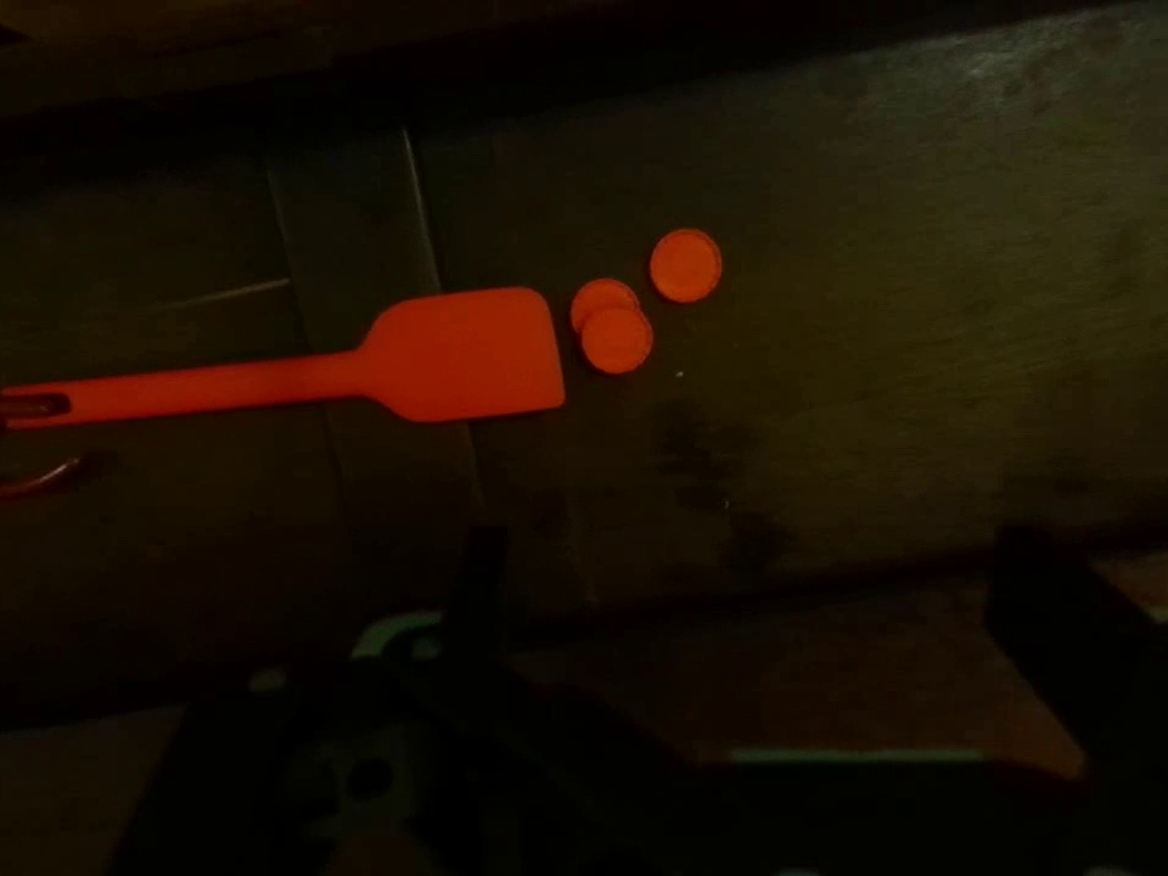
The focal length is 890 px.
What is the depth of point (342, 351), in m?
0.410
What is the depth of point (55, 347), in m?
0.417
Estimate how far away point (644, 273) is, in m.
0.401
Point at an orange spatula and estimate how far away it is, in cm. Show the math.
Pixel: (453, 360)
Edge pixels: (67, 399), (557, 346)
Size in pixels = sqrt((557 - 67)**2 + (399 - 346)**2) = 493 px
Actual size ~ 23.0 cm
Depth = focal length * actual size / size in pixels = 890 * 23.0 / 493 = 41.5 cm
